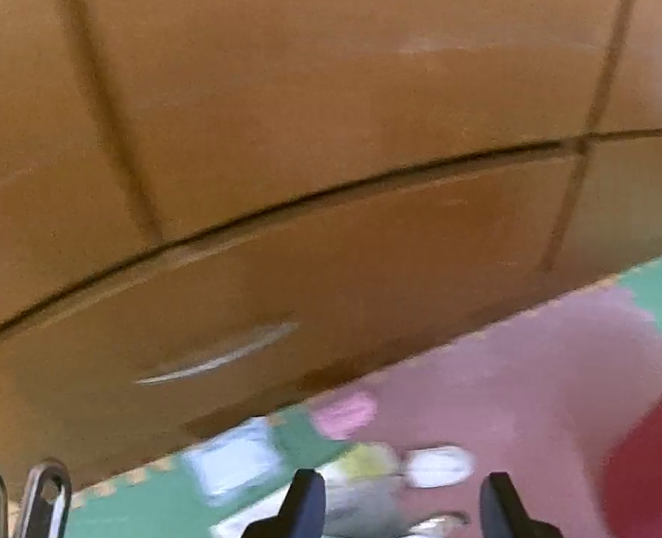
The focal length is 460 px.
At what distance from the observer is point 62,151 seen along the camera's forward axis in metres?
0.242

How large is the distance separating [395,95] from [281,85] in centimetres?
8.3

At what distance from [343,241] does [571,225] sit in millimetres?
298

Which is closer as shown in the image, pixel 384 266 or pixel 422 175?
pixel 422 175

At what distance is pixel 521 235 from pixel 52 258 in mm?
447

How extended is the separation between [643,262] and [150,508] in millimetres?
943

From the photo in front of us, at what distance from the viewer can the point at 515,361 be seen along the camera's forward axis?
2.014 feet

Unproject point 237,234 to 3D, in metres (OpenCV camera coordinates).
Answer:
(-0.072, -0.028, 0.346)

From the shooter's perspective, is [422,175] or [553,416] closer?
[422,175]

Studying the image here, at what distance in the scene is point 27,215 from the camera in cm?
25.5

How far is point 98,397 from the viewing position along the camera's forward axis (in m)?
0.388

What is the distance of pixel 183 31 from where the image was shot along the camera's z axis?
0.746 feet

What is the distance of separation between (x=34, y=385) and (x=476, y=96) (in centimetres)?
44.5

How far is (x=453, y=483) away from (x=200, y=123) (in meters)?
0.481

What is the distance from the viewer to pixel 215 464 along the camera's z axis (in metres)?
0.525

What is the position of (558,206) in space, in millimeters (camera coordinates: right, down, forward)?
(246, -79, 459)

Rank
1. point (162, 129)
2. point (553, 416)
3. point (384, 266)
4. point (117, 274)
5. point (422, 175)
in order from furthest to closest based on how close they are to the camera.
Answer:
point (553, 416) > point (384, 266) > point (422, 175) > point (117, 274) > point (162, 129)

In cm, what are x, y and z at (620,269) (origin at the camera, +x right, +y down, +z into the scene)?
(51.7, -2.2, 70.6)

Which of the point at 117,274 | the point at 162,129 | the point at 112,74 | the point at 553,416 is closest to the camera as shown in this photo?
the point at 112,74

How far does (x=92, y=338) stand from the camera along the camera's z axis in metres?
0.342

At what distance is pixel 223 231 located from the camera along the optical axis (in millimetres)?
345

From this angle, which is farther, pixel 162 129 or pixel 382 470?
pixel 382 470

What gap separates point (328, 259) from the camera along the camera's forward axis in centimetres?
39.3
